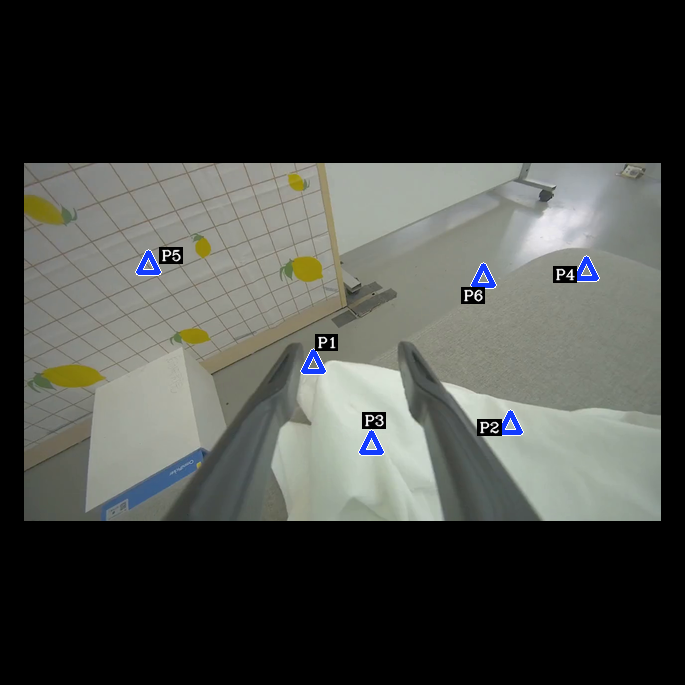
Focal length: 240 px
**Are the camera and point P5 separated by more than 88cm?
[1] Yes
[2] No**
2

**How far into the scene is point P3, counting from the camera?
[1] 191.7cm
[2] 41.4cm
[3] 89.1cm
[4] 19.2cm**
4

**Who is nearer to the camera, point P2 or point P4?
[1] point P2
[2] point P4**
1

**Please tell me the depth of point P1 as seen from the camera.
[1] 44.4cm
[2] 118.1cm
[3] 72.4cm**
3

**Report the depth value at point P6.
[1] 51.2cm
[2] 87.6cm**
2

